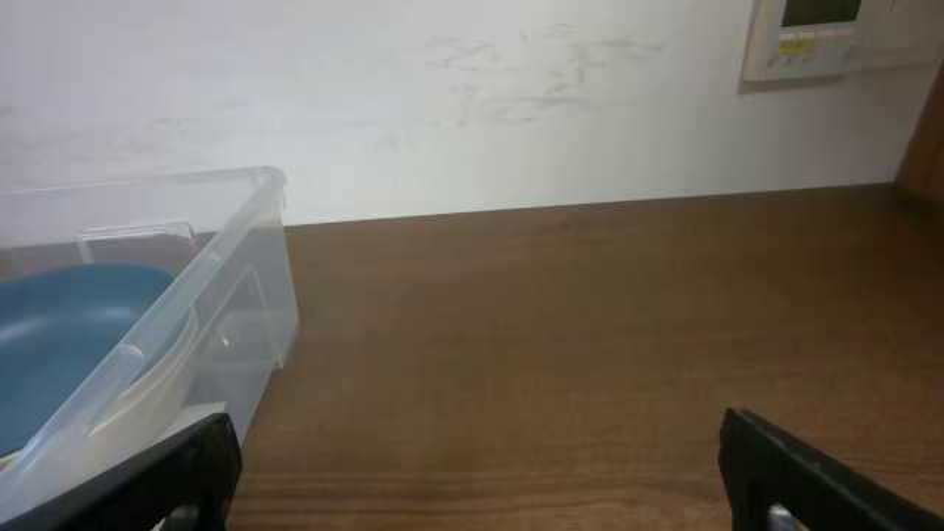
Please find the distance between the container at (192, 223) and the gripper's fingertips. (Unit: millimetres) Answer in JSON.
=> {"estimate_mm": 385}
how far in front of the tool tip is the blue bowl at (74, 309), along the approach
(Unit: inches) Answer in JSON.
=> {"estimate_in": 10.1}
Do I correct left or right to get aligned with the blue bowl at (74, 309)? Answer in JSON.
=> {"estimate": "left"}
